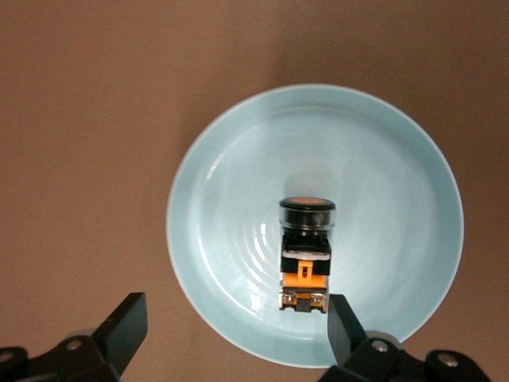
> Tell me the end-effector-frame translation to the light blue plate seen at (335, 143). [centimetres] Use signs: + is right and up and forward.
[6.0, 9.1, 4.0]
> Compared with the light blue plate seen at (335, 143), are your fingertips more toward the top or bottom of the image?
bottom
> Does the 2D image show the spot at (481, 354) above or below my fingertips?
below
